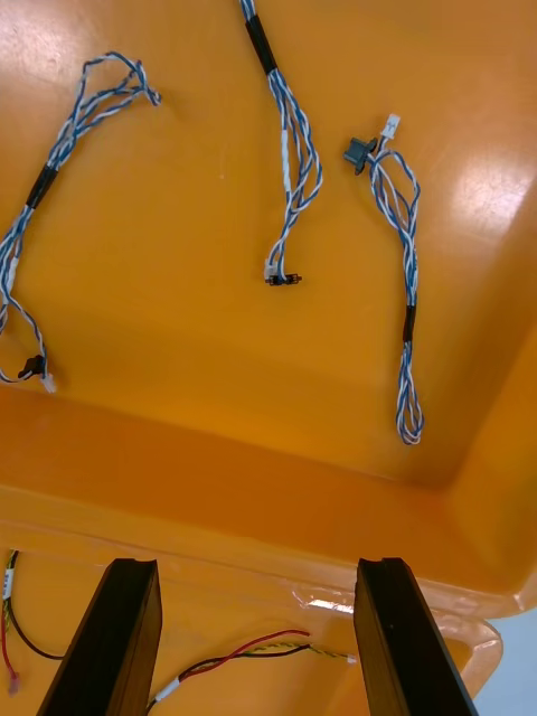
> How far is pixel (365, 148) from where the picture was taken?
roughly 18.3 cm
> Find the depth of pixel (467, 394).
roughly 22.9 cm
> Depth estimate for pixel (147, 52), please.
roughly 17.3 cm
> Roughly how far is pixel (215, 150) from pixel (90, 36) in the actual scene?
roughly 6.3 cm
